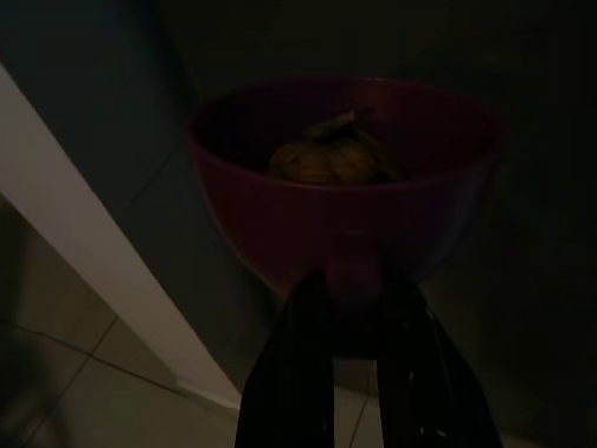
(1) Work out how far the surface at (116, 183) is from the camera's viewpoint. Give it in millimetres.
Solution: 389 mm
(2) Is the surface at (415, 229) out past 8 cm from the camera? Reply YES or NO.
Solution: YES
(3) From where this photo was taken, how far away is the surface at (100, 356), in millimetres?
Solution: 972 mm
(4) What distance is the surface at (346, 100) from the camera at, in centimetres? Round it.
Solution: 16 cm
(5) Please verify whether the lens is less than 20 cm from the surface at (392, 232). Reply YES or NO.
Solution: YES
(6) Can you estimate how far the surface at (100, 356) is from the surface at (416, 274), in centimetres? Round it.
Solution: 99 cm
